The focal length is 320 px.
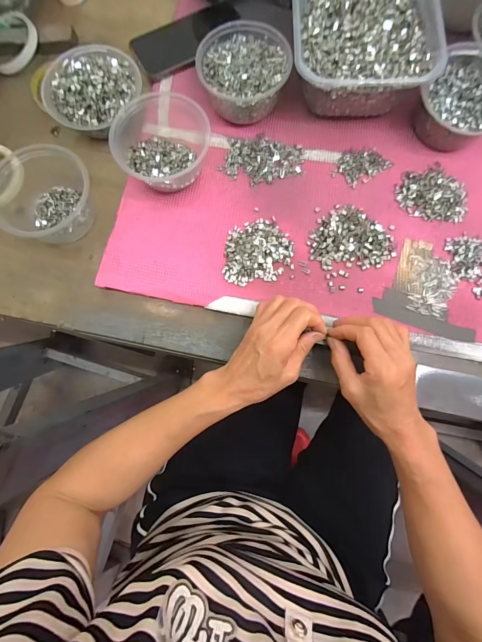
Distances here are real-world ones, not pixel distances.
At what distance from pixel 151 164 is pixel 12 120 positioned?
0.243 meters

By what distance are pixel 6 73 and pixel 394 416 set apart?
670 millimetres

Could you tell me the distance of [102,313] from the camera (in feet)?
1.292

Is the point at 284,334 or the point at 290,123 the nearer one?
the point at 284,334

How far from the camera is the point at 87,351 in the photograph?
1046mm

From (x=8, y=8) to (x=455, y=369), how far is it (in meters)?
0.779

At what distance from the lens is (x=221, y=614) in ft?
0.763

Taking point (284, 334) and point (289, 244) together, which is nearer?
point (284, 334)

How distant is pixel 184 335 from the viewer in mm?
390

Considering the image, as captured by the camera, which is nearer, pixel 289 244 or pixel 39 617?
pixel 39 617

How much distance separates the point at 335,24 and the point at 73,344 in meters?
1.037

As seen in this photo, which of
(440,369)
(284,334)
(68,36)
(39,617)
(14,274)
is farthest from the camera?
(68,36)

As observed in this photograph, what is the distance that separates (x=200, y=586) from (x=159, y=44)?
64.7 centimetres

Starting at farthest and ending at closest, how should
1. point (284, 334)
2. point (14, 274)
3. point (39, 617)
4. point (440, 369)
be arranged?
1. point (14, 274)
2. point (440, 369)
3. point (284, 334)
4. point (39, 617)

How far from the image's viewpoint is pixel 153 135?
418mm

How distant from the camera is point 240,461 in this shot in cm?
53.6

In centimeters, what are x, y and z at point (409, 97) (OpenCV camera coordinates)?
(22.3, -29.7, 42.1)

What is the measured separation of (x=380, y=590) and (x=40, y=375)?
100.6 cm

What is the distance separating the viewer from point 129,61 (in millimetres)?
409

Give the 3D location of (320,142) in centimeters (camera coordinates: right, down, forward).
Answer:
(10.8, -24.2, 42.8)

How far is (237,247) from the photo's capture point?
1.285 feet

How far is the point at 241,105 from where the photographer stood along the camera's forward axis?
1.268 feet

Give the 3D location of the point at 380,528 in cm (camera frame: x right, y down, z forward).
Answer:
(21.2, 31.6, 48.0)
